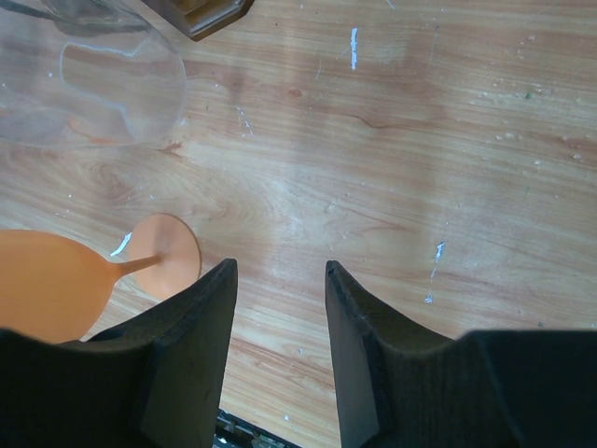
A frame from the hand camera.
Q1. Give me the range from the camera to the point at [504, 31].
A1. 8.1 inches.

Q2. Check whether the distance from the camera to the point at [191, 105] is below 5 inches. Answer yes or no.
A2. No.

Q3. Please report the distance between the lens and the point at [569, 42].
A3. 7.8 inches.

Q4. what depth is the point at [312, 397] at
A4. 10.8 inches.

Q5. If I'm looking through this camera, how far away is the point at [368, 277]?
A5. 9.8 inches.

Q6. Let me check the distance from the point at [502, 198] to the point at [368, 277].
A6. 3.8 inches.

